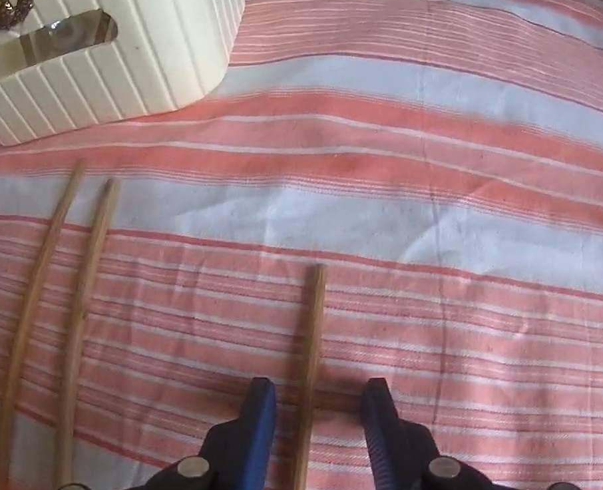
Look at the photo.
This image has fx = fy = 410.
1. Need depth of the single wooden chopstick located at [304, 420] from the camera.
That's 116 mm.
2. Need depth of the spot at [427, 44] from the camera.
That's 190 mm.
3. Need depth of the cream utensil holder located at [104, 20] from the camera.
That's 140 mm.
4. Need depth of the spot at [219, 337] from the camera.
That's 131 mm.
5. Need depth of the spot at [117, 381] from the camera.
That's 125 mm.
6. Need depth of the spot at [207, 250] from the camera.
That's 147 mm.
